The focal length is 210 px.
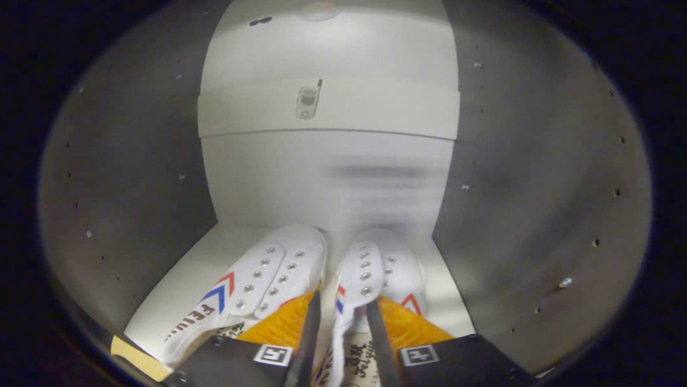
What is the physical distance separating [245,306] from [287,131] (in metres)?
0.217

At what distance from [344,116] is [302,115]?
0.049m

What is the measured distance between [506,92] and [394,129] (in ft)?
0.455

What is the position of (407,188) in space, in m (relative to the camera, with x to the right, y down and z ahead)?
(0.080, -0.008, 0.258)

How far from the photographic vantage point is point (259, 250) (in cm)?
20.0

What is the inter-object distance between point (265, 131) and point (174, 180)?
144 mm

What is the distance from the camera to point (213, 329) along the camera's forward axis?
0.324 ft

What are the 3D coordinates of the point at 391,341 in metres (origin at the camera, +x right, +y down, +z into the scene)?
(0.022, 0.078, 0.072)

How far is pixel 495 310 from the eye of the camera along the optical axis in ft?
0.355

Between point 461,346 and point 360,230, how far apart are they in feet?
0.786

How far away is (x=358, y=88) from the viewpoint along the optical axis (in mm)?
214

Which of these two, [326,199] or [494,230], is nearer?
[494,230]

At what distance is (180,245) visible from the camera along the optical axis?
217 mm

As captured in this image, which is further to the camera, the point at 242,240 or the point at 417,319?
the point at 242,240

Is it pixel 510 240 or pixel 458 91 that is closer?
pixel 510 240

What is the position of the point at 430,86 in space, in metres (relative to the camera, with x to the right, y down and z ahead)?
(0.100, -0.148, 0.204)

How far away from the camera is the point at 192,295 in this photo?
16.0 cm

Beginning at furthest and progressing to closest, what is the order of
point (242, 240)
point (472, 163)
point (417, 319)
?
1. point (242, 240)
2. point (472, 163)
3. point (417, 319)

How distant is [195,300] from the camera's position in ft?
0.512

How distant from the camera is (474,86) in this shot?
6.29 inches

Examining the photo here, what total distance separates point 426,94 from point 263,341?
0.943 ft

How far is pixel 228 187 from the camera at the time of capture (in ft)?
0.919

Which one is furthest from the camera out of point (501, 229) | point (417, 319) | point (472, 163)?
point (472, 163)
